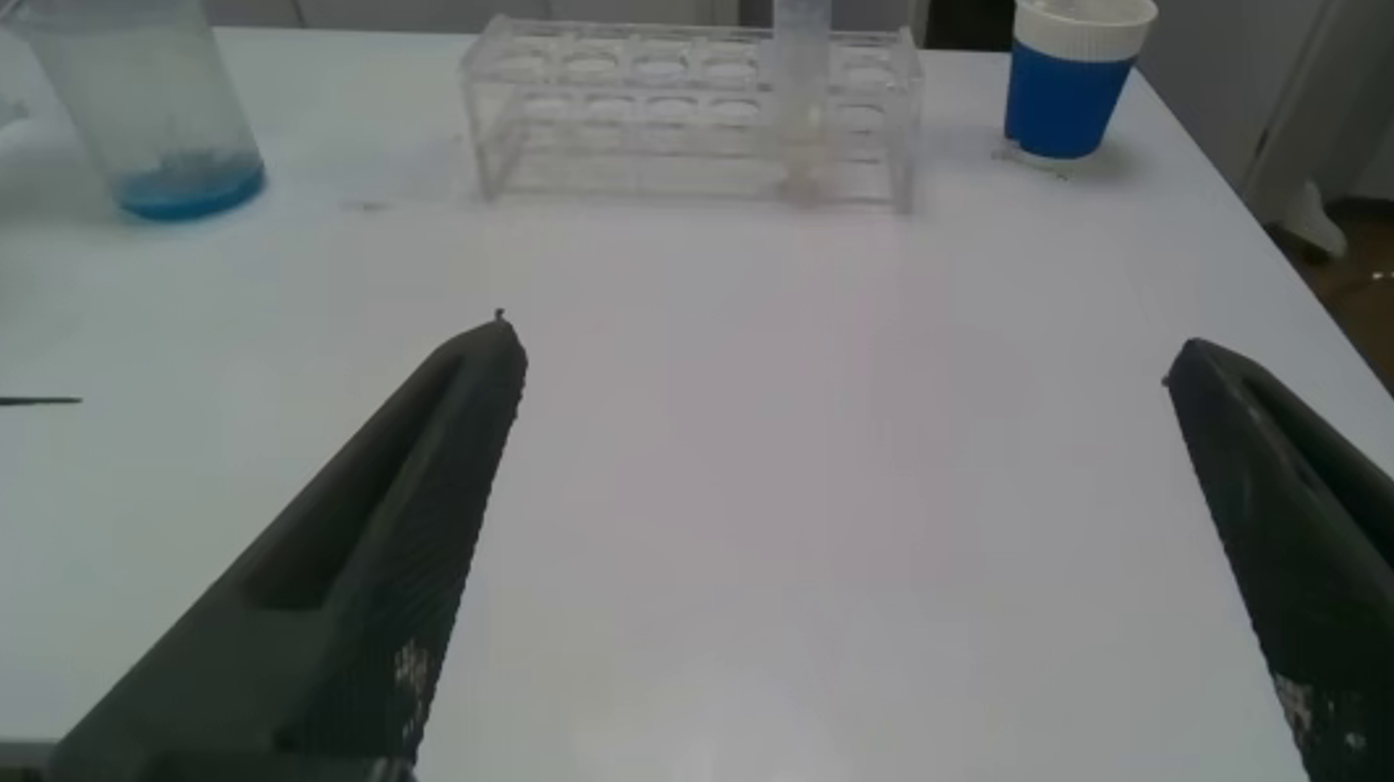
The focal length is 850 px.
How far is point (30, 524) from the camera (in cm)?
30.1
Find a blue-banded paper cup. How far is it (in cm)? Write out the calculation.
Location: (1081, 37)
Edges: (1012, 67), (1127, 77)
Span in the image = sqrt((1127 - 1012)**2 + (77 - 67)**2) = 115 px
Physical span ~ 6.3 cm
Distance = focal length * physical span / span in the image = 850 * 6.3 / 115 = 46.6 cm
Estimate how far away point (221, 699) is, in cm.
6.4
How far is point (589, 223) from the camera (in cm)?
45.4
